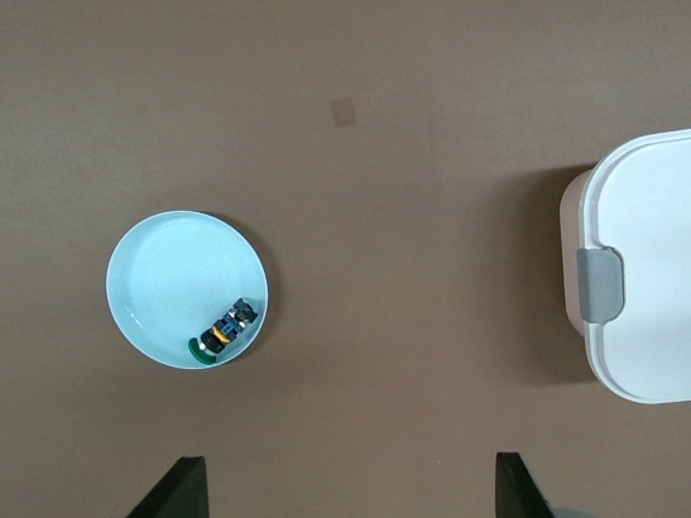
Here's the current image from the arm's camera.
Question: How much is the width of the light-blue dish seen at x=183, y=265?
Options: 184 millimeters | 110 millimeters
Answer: 184 millimeters

